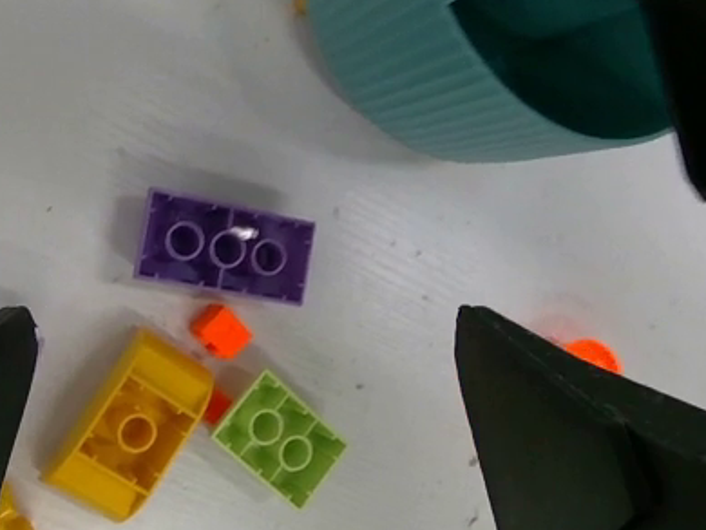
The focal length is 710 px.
1. Report the depth value at the point at (495, 275).
A. 13.2 inches
B. 26.4 inches
A
2. In this picture, how far from the camera is the point at (328, 339)?
A. 11.5 inches
B. 18.8 inches
A
3. Determine whether the point at (49, 505) is located at a distance greater than 5 inches from the camera.
A. Yes
B. No
A
4. How far does the camera sit from the point at (420, 246)?
A. 12.4 inches
B. 25.1 inches
C. 17.6 inches
A
5. Guess how far the point at (457, 463) is from the lens.
A. 8.5 inches
B. 5.6 inches
C. 3.7 inches
D. 12.8 inches
D
